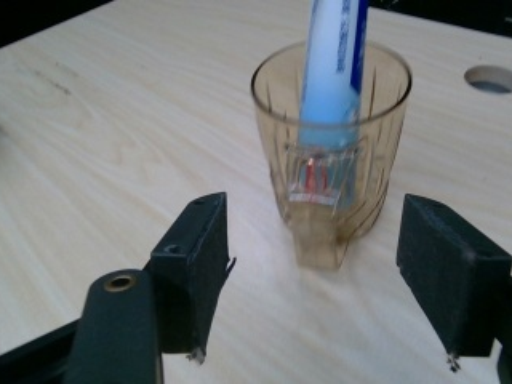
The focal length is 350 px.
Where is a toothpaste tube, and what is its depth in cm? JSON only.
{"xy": [335, 44], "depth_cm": 16.2}
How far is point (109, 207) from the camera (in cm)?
26.5
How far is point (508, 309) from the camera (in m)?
0.07
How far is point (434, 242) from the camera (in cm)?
8.2
